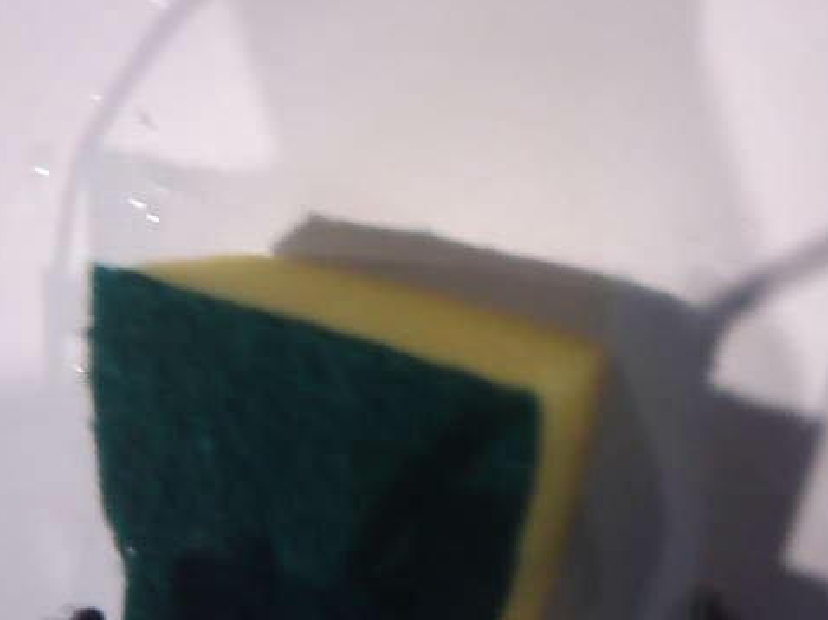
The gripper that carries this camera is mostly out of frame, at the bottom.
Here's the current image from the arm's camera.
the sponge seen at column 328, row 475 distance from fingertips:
0.8in.
